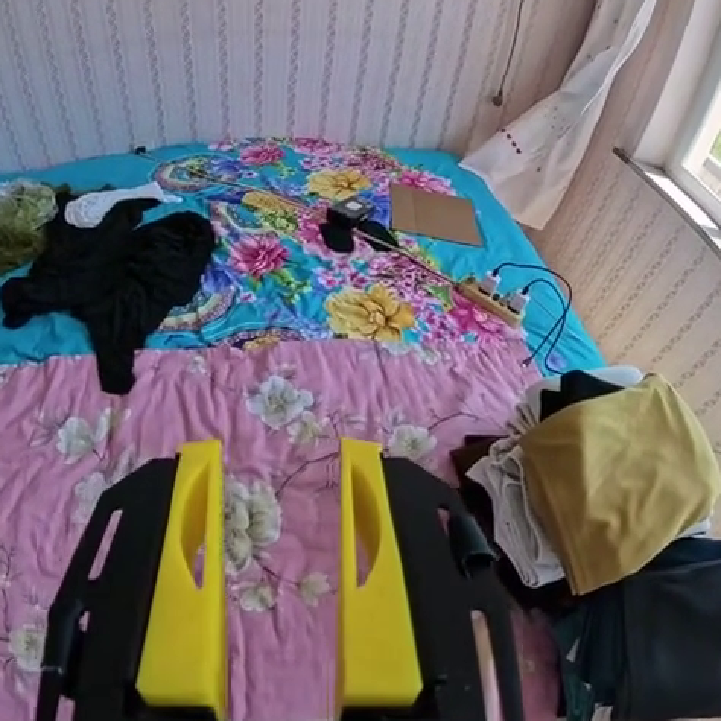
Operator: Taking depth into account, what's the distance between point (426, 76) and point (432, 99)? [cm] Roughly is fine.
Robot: approximately 10cm
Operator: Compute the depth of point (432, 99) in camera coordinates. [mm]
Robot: approximately 1516mm
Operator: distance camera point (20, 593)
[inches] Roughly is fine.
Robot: approximately 18in
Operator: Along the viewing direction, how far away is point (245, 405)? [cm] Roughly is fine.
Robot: approximately 74cm
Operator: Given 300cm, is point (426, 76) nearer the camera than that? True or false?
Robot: true
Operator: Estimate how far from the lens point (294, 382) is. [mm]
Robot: approximately 796mm
